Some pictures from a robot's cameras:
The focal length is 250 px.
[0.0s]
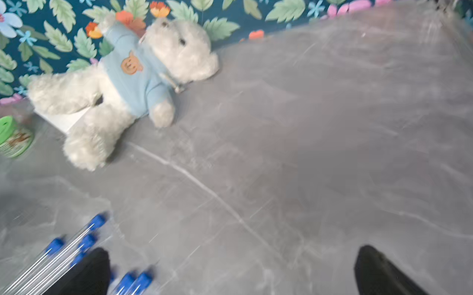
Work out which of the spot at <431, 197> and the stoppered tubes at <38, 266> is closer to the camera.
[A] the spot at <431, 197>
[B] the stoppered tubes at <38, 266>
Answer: [A]
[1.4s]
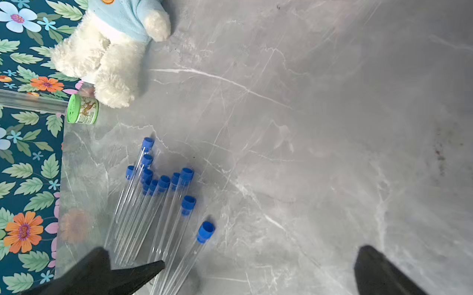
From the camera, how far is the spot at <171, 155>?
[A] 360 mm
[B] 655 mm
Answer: [A]
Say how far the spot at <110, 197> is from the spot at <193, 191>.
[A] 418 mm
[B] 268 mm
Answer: [B]
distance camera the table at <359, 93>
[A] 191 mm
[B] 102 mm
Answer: [A]
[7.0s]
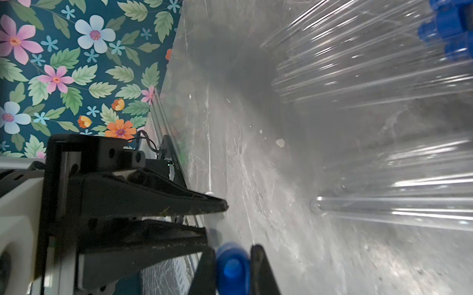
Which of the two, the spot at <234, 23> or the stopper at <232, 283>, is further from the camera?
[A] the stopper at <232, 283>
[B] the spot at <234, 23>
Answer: [B]
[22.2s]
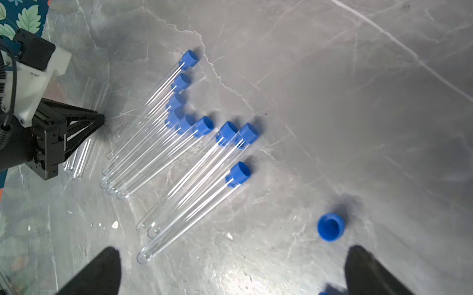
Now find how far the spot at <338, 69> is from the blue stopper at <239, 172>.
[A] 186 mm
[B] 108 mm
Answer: [B]
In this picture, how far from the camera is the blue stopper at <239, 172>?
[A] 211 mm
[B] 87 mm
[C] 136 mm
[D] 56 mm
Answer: [A]
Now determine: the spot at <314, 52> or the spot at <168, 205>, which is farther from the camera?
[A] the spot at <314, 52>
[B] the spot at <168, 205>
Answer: [B]
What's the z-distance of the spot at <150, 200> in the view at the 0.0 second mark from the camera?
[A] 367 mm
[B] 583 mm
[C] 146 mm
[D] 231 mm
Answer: [A]
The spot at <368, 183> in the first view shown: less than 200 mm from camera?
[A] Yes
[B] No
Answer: [B]
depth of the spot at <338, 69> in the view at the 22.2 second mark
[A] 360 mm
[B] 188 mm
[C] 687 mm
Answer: [B]
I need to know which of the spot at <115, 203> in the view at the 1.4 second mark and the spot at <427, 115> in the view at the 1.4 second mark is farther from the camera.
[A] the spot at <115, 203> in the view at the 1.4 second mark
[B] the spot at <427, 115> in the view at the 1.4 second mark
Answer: [A]
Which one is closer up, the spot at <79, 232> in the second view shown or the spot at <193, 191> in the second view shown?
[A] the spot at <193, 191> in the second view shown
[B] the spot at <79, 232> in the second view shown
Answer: [A]
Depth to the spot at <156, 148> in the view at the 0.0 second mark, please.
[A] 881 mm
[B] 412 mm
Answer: [B]
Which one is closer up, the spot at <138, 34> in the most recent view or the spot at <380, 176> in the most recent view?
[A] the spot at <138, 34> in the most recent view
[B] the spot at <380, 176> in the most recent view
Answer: [B]
